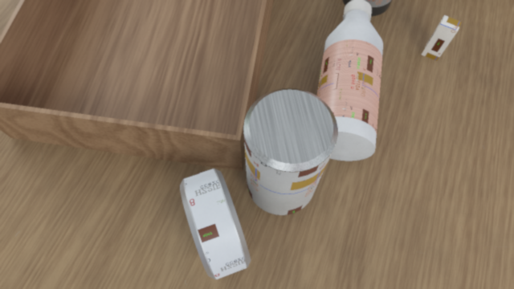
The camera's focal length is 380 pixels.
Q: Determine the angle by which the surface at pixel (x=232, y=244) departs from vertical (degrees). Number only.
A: 48
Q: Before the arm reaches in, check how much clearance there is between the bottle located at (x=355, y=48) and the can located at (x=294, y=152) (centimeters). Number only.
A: 0.8
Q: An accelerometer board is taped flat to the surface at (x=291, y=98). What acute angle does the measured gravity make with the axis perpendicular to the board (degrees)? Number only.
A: 0
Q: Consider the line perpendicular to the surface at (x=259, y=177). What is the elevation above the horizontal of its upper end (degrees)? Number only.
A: 0
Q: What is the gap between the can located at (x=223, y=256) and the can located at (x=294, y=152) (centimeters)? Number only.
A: 2.1
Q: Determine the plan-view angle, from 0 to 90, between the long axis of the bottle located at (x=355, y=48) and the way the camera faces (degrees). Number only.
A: 11
